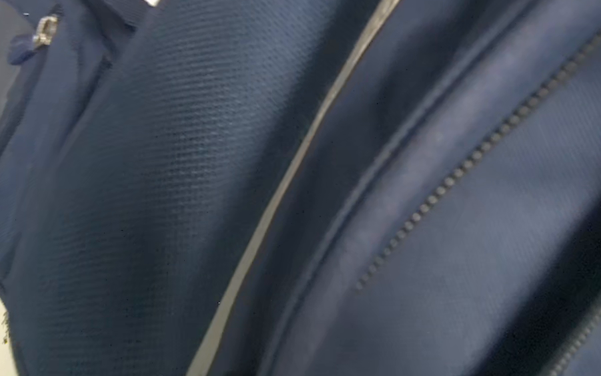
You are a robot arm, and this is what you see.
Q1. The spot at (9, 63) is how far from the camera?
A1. About 7.7 in

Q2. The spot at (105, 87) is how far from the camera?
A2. About 5.7 in

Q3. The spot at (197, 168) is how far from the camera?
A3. About 5.0 in

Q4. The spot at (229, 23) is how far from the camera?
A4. About 5.2 in

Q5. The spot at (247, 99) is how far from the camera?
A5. About 5.0 in

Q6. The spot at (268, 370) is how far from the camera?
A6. About 3.1 in

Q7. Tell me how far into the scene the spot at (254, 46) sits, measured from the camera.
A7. About 5.1 in

